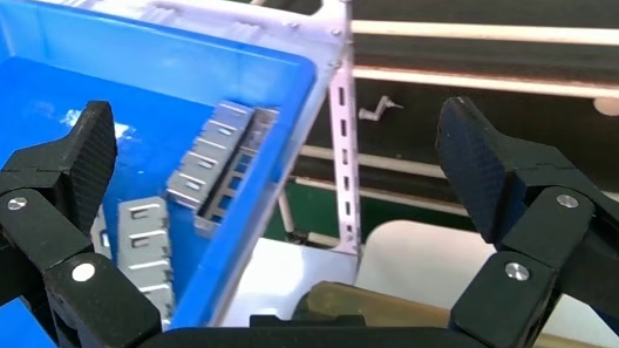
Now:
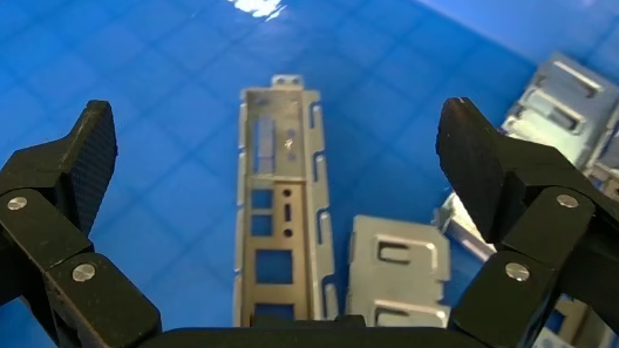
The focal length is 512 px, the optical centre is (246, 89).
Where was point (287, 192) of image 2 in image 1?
hidden
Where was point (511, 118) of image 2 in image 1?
[198, 138]
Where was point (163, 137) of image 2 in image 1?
hidden
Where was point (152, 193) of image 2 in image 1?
hidden
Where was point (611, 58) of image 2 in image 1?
[248, 96]
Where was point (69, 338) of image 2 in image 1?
on the gripper
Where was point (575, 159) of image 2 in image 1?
[231, 149]
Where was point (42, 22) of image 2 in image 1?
out of view
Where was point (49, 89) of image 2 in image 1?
out of view
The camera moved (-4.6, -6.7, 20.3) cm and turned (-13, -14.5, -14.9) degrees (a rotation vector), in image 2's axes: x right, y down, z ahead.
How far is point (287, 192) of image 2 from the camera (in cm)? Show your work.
Same point in image 1: hidden, so can't triangulate
Estimated depth ≈ 22.1 cm
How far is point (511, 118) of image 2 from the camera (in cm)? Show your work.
Same point in image 1: (198, 138)
Lens distortion: small
Corrected for the turn = (198, 138) rotated by (13, 14.5, 14.9) degrees = (332, 25)
Parallax in x = 332 - 511 = -179 px
Pixels from centre = 332 - 246 = 86 px
Depth = (focal length · move right - pixels from centre · move ahead) / parallax = (512 · (-4.6) - 86 · 20.3) / (-179) = (-2355.2 - 1745.8) / (-179) = -4101 / (-179) = 22.9 cm
